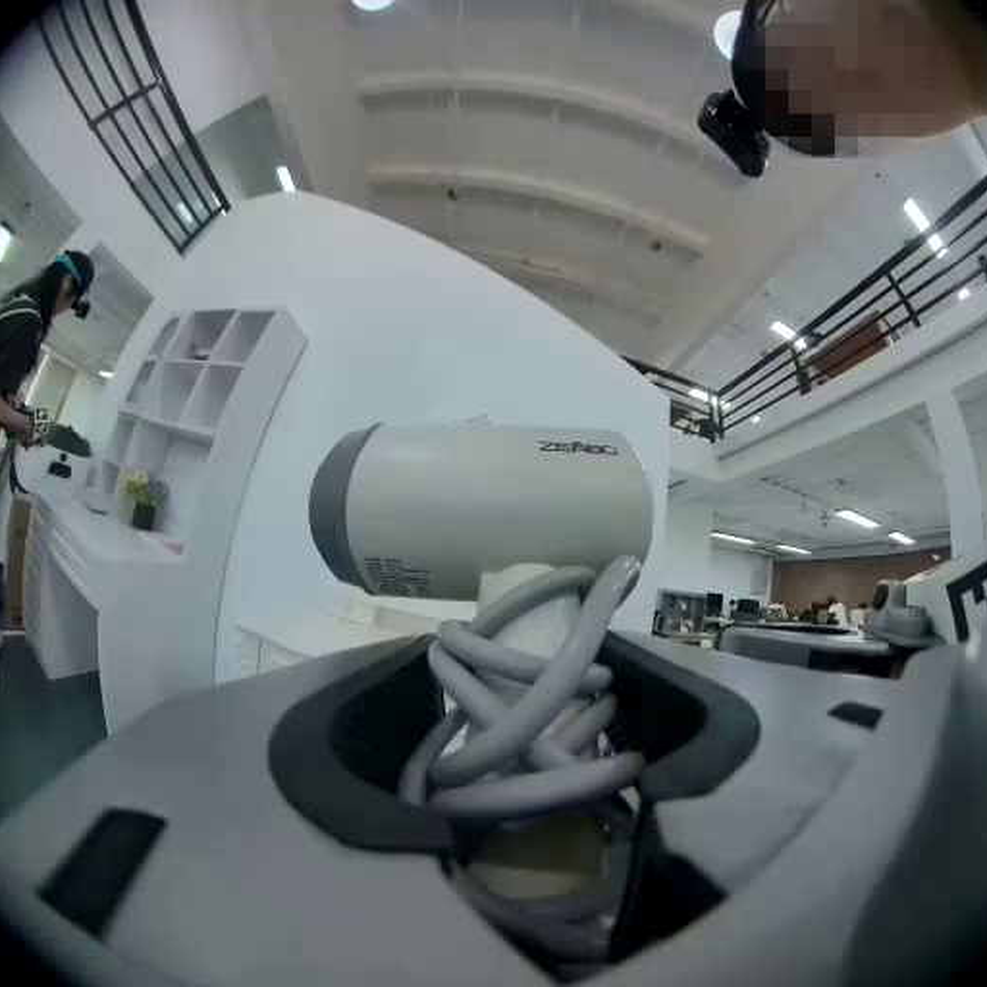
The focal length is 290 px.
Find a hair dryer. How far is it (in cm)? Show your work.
Pixel: (482, 509)
Opposite edges: (480, 425), (480, 575)
Size in the image = 575 - 425 = 150 px
Real size ~ 5.8 cm
Distance from the camera = focal length * real size / size in the image = 290 * 5.8 / 150 = 11.2 cm
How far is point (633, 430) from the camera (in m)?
1.346
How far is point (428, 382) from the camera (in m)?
1.238
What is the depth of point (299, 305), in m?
1.243
